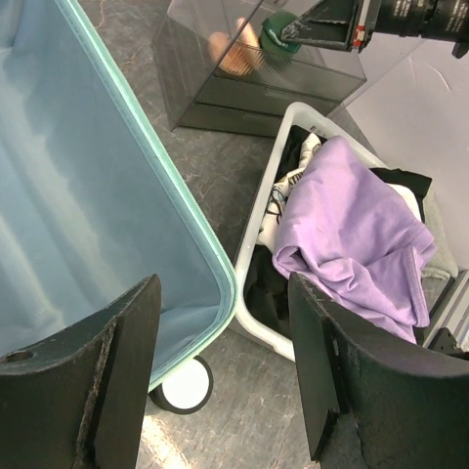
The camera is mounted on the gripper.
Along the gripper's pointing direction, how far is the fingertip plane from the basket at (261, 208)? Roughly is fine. 20 centimetres
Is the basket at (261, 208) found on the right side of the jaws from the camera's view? yep
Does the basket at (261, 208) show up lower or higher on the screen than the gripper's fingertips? higher
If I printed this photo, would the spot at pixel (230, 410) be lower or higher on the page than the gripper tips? lower
